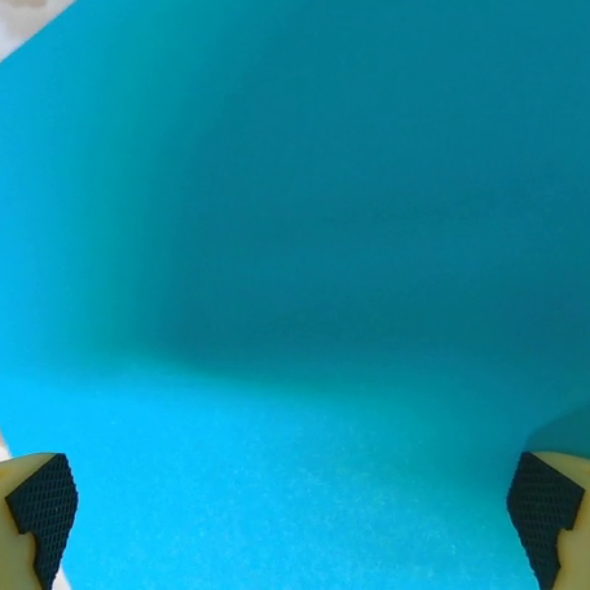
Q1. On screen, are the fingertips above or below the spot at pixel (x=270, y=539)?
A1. In the photo, the fingertips are above the spot at pixel (x=270, y=539).

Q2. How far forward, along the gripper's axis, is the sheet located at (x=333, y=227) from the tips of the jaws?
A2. The sheet located at (x=333, y=227) is 2.3 cm ahead.

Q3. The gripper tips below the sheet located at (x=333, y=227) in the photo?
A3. Yep.

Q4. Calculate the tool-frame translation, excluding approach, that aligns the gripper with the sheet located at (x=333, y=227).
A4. It's 0.7 cm to the right and 4.0 cm up in the gripper's frame.

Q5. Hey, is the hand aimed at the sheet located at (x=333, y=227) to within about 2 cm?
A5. nope

